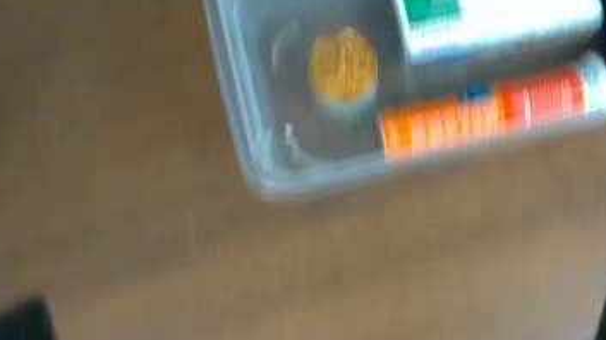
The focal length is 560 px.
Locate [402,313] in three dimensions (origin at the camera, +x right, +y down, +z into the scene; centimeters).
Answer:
(6.1, 8.7, 34.4)

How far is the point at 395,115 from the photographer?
33.2 centimetres

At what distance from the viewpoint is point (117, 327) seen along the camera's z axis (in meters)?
0.362

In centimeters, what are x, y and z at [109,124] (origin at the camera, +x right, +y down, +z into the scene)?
(-13.0, -3.1, 38.0)

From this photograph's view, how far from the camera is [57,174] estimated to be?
14.94 inches

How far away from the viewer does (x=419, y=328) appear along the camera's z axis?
1.122 ft

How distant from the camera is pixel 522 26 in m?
0.327

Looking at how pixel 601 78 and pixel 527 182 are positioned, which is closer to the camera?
pixel 601 78

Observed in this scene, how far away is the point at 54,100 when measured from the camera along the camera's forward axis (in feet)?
1.269

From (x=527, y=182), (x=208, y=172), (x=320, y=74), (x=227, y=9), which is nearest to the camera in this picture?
(x=227, y=9)

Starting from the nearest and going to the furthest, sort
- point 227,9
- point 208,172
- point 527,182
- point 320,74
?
point 227,9 < point 320,74 < point 527,182 < point 208,172

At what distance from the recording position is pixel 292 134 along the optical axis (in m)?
0.365

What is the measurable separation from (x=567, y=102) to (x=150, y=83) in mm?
268

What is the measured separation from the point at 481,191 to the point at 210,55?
200 millimetres

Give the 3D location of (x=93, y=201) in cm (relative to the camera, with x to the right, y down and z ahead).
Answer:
(-13.6, 2.0, 37.4)

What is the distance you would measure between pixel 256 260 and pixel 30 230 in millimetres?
151

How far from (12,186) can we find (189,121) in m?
0.126

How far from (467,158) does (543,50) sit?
8.8cm

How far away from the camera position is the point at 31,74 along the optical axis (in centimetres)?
39.1

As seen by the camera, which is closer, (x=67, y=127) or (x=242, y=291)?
(x=242, y=291)

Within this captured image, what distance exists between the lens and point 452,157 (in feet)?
1.154

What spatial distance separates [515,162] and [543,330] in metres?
0.102
